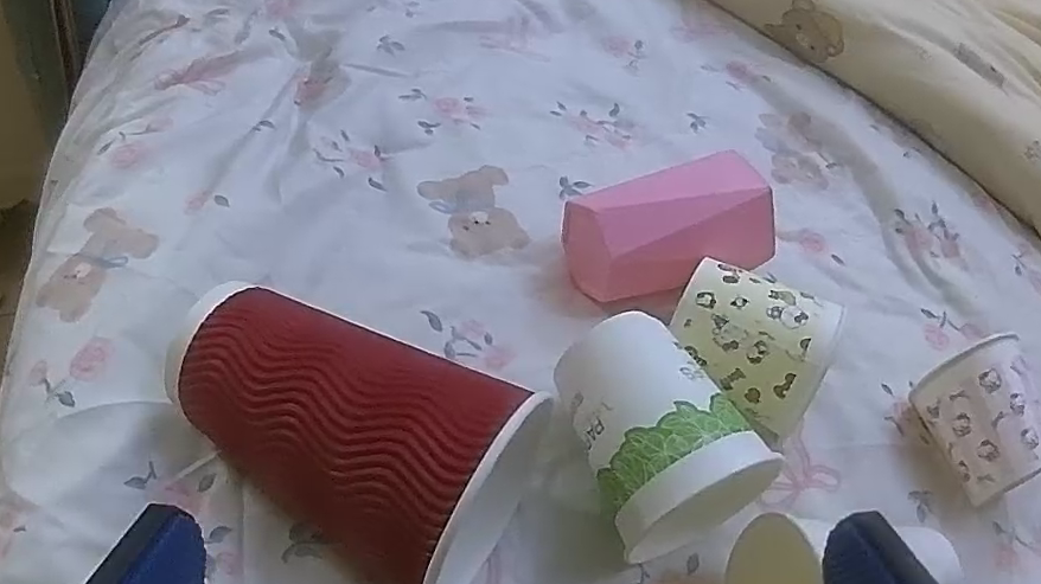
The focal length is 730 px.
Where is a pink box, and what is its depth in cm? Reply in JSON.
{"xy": [669, 239], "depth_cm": 33.6}
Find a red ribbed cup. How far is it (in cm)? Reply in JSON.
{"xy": [355, 435], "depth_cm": 21.7}
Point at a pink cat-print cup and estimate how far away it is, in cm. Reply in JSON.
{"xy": [983, 417], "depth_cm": 30.0}
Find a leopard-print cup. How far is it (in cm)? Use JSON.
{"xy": [764, 340], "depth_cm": 29.8}
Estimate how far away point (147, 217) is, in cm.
31.9
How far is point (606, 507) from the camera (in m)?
0.293
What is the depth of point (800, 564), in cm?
23.3
